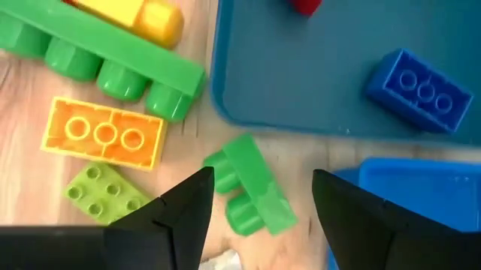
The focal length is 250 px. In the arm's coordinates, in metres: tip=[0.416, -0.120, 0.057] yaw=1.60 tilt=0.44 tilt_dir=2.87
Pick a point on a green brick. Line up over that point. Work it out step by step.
Green brick: pixel (252, 184)
Going straight down, the gripper lands at: (248, 170)
Error right in the image ≈ 0.003 m
Error up in the image ≈ -0.009 m
Image right, in the arm's axes = (cos(yaw), sin(yaw)) = (cos(1.60), sin(1.60)) = (-0.029, 1.000)
Image up, in the arm's axes = (-sin(yaw), cos(yaw)) = (-1.000, -0.029)
Move = error right · image right + error up · image up = 0.003 · (-0.029, 1.000) + (-0.009) · (-1.000, -0.029) = (0.009, 0.003) m
New position = tip + move = (0.416, -0.120) + (0.009, 0.003) = (0.425, -0.117) m
Distance to move = √(0.009² + 0.003²) = 0.009 m
Lined up before moving (within 0.02 m)? 0.009 < 0.02, so yes
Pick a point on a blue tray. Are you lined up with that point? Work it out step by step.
Blue tray: pixel (330, 82)
Going straight down, the gripper lands at: (248, 170)
Error right in the image ≈ 0.068 m
Error up in the image ≈ 0.064 m
Image right, in the arm's axes = (cos(yaw), sin(yaw)) = (cos(1.60), sin(1.60)) = (-0.029, 1.000)
Image up, in the arm's axes = (-sin(yaw), cos(yaw)) = (-1.000, -0.029)
Move = error right · image right + error up · image up = 0.068 · (-0.029, 1.000) + 0.064 · (-1.000, -0.029) = (-0.066, 0.066) m
New position = tip + move = (0.416, -0.120) + (-0.066, 0.066) = (0.350, -0.054) m
Distance to move = √((-0.066)² + 0.066²) = 0.093 m
Lined up (within 0.02 m)? 0.093 ≥ 0.02, so no
